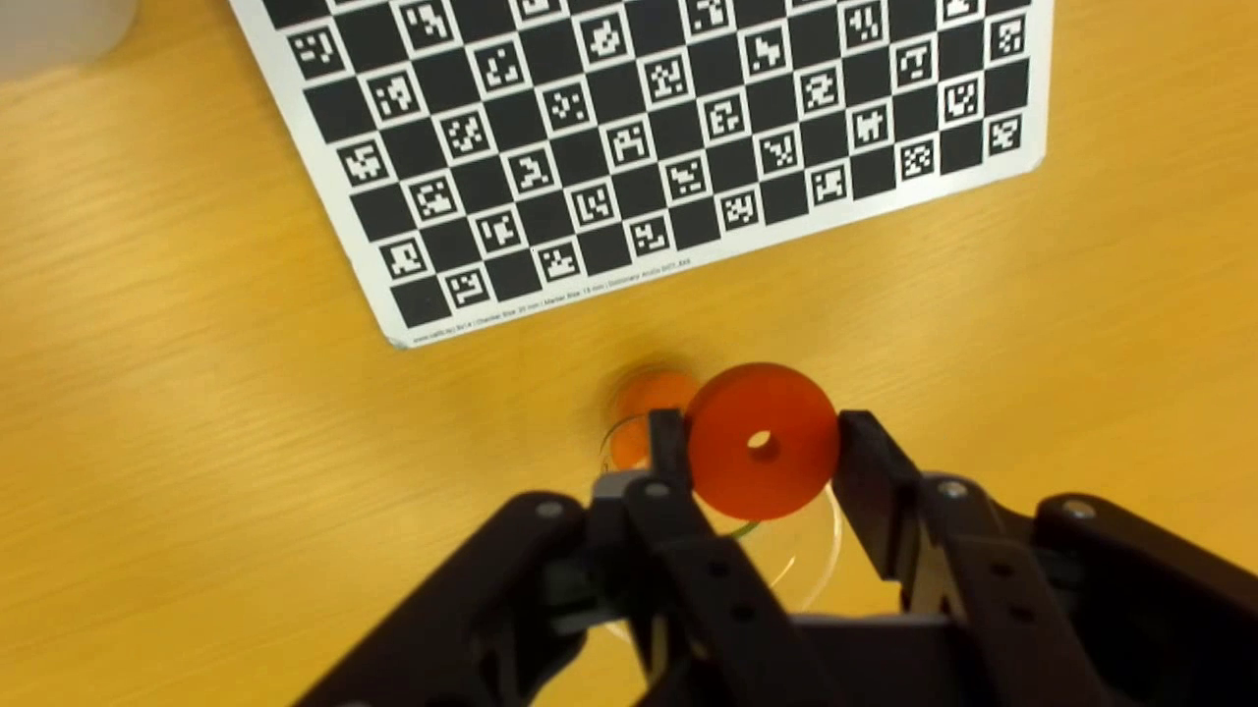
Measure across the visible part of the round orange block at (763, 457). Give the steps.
Real size ≈ 3.5 cm
Edges: (759, 363), (767, 520)
Apparent size = √((767 − 759)² + (520 − 363)²) = 157 px
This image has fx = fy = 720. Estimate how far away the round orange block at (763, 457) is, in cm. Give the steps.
Distance from the camera = focal length × real size ÷ apparent size = 720 × 3.5 ÷ 157 = 16.1 cm
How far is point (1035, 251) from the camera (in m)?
0.347
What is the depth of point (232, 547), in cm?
34.5
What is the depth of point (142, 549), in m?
0.338
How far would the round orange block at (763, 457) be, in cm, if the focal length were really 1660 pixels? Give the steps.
Distance from the camera = focal length × real size ÷ apparent size = 1660 × 3.5 ÷ 157 = 37.0 cm
